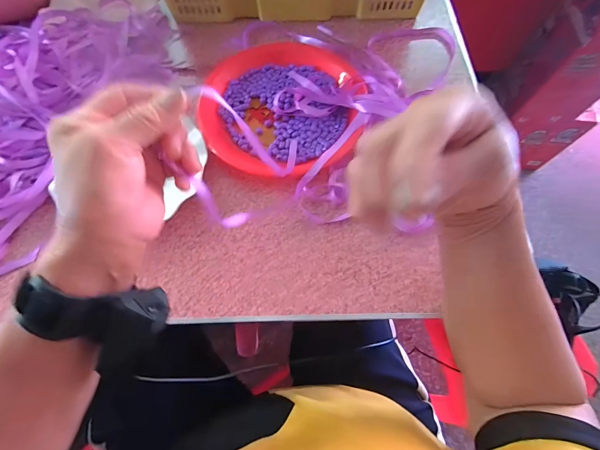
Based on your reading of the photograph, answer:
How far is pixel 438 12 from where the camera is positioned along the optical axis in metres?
0.50

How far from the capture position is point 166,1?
46.9 centimetres

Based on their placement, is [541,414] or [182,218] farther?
[182,218]

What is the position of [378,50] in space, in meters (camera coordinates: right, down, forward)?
(0.126, -0.279, 0.462)

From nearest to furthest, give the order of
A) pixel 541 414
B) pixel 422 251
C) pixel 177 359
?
pixel 541 414, pixel 422 251, pixel 177 359

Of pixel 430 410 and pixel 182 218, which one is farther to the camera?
pixel 430 410

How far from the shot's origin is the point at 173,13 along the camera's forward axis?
0.48 metres

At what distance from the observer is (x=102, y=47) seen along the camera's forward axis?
44.8cm

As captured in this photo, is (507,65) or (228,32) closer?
(228,32)

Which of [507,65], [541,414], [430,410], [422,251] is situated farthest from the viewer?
[507,65]

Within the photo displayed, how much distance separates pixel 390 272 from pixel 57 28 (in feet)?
2.08

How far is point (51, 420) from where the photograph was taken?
8.09 inches

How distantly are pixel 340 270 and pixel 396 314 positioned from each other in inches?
2.98

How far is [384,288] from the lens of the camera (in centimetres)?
32.4

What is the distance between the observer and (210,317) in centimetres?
31.2

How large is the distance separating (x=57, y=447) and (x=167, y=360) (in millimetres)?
211

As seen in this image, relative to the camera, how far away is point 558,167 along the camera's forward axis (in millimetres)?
1235

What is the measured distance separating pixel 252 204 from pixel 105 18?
44.2cm

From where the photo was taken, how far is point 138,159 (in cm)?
19.2

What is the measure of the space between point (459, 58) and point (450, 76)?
3.5 cm

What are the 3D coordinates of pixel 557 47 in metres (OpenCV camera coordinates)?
(0.717, -0.495, 0.803)

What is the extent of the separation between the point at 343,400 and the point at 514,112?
1.05 metres

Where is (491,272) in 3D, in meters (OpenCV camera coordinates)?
(0.149, 0.037, 0.224)
